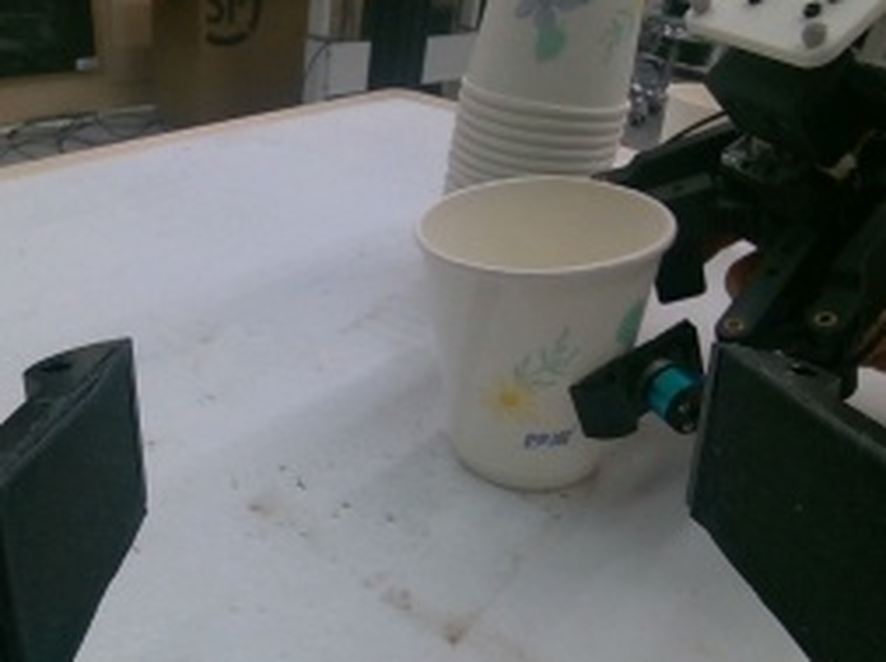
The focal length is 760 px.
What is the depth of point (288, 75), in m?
2.709
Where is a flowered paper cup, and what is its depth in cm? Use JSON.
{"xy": [548, 334], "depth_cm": 21.4}
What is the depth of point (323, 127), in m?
0.588
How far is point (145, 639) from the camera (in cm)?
18.8
